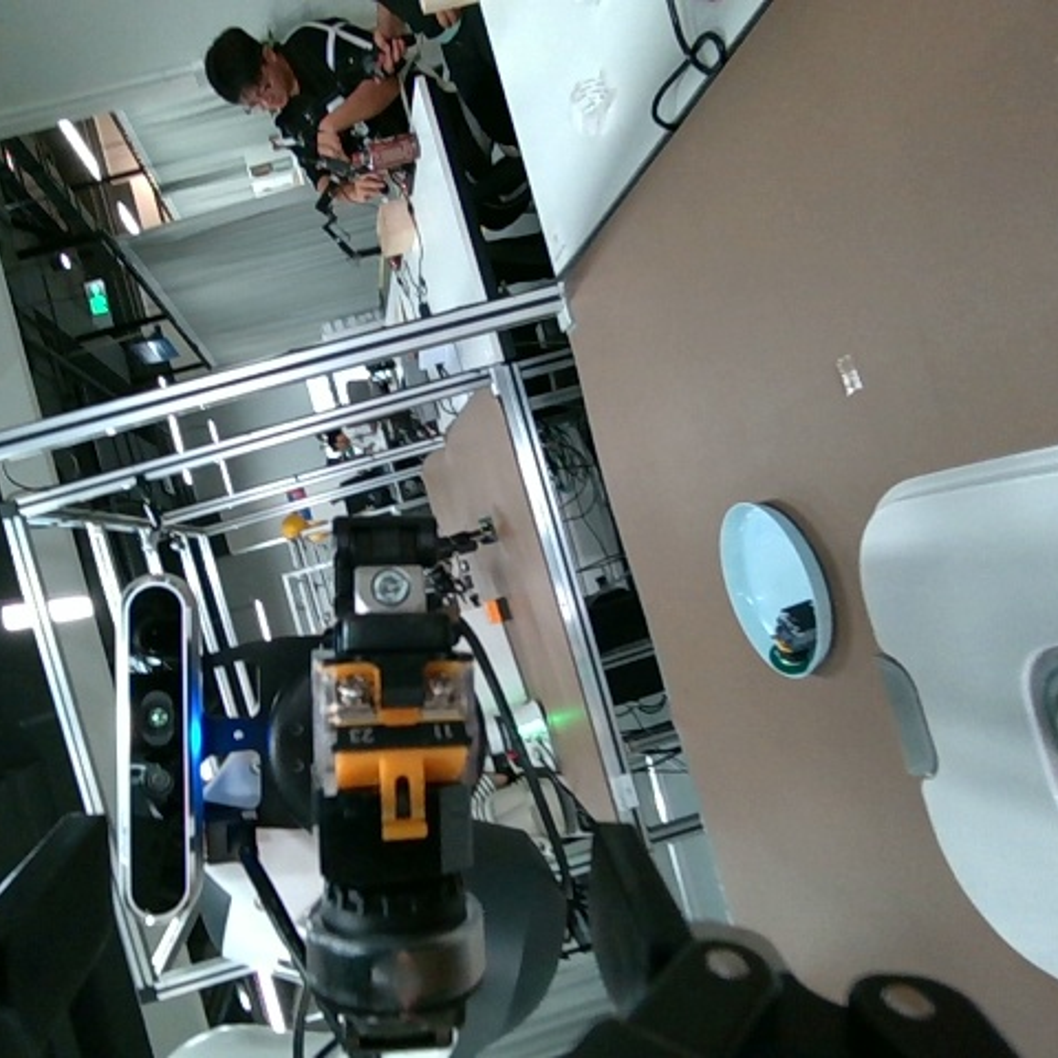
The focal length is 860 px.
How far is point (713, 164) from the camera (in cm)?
77.9
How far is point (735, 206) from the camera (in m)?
0.760
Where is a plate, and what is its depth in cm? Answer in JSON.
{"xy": [776, 589], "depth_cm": 85.2}
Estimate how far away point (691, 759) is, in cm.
133.5
